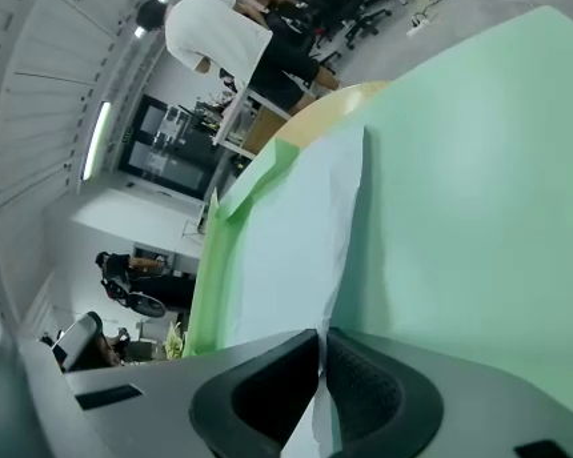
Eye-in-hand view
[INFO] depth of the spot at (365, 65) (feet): 4.9
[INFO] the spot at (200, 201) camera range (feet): 16.8
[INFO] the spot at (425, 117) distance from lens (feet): 0.3
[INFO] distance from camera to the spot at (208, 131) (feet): 7.1
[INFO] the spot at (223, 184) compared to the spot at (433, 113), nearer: spot at (433, 113)
